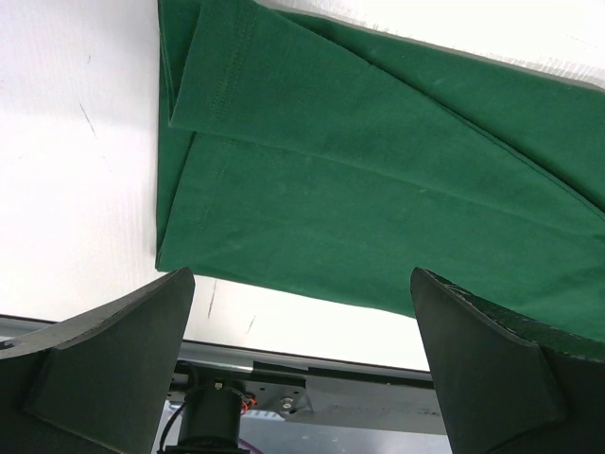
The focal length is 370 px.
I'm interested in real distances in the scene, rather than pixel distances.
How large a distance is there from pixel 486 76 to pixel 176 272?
0.182 m

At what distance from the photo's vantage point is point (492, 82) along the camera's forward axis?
196 mm

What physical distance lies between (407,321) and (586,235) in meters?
0.159

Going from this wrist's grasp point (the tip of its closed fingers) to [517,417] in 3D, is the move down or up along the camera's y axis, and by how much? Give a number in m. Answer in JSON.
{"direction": "down", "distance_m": 0.021}

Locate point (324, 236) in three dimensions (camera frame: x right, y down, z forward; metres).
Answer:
(0.014, 0.003, 0.270)

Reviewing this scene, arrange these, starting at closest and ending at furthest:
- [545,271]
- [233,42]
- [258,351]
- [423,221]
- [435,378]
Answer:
[435,378], [233,42], [423,221], [545,271], [258,351]

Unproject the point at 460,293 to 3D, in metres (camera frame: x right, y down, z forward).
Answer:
(0.047, 0.018, 0.111)

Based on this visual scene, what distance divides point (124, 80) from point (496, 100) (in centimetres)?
20.1

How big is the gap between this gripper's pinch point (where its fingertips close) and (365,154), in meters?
0.106

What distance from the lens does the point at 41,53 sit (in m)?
0.184

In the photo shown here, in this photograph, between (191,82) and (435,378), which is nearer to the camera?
(435,378)

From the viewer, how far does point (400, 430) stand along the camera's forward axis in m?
0.535

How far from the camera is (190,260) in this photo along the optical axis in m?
0.275

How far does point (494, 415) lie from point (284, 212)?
188 millimetres

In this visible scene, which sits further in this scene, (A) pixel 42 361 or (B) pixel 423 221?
(B) pixel 423 221

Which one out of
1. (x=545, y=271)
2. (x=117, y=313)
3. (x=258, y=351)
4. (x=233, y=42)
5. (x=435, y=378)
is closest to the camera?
(x=117, y=313)

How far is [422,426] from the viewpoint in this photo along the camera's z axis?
0.523 metres

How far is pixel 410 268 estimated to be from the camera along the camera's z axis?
29.5 centimetres

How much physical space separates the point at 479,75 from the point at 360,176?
0.085 meters

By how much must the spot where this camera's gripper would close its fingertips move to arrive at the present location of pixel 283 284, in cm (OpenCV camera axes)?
(-1.6, 2.4, 15.2)

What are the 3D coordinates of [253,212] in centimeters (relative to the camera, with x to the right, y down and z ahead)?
(-3.5, -1.4, 25.3)

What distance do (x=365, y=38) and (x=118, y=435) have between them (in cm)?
18.6

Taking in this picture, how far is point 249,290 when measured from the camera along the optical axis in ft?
1.031

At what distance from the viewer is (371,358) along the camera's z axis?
0.397 meters

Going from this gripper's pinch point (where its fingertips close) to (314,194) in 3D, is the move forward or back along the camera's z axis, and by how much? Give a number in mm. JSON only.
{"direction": "forward", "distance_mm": 95}

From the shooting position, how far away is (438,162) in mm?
229

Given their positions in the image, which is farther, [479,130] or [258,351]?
[258,351]
